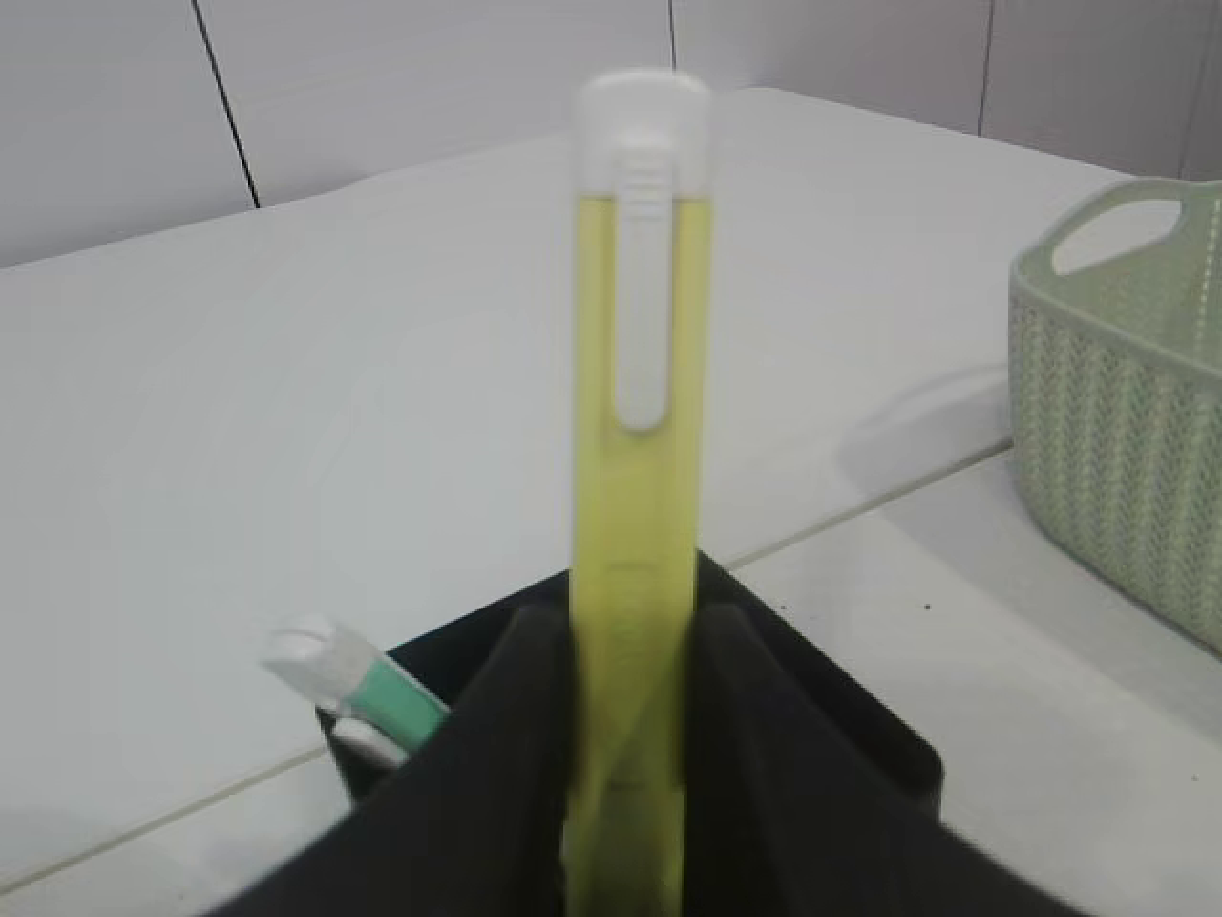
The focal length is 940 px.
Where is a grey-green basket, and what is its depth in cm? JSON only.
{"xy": [1114, 339], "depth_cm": 25.6}
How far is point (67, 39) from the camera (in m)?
0.666
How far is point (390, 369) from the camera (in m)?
0.488
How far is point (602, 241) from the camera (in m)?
0.098
